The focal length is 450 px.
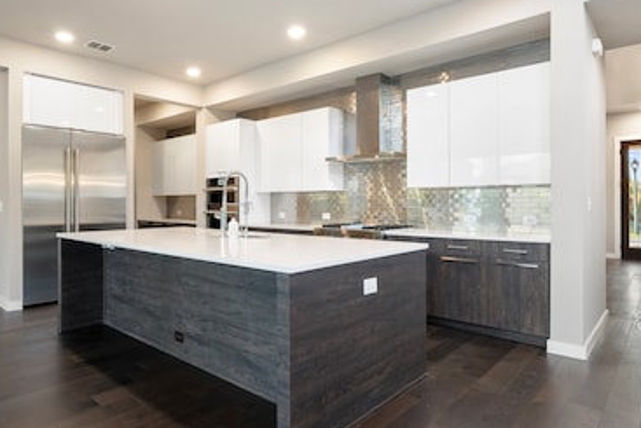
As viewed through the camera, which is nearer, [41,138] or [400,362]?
[400,362]

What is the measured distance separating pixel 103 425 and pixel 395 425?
1.42m

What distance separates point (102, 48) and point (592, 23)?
4454mm

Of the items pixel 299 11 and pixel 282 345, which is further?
pixel 299 11

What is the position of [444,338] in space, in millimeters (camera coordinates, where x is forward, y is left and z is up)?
(3736, -971, -991)

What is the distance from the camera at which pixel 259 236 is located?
10.9 feet

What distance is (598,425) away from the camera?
7.66 ft

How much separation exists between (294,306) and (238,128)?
164 inches

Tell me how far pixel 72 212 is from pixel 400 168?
3.68 metres

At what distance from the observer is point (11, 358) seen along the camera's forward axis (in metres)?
3.01

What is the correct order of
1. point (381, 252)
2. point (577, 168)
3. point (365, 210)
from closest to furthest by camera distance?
point (381, 252)
point (577, 168)
point (365, 210)

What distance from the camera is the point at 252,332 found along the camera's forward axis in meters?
2.28

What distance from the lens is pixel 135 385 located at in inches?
104

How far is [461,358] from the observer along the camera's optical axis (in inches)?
128

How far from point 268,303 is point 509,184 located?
2.64 metres

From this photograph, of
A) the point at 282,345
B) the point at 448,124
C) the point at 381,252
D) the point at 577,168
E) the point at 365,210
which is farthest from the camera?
the point at 365,210

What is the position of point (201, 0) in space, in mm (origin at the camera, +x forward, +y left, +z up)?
(3526, 964, 1706)

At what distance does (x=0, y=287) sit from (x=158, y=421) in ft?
11.6

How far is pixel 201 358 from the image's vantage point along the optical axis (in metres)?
2.59

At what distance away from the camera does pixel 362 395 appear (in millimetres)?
2307

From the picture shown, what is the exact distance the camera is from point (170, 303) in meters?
2.85

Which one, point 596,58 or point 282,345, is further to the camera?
point 596,58

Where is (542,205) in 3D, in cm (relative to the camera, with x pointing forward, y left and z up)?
(415, -192, 8)
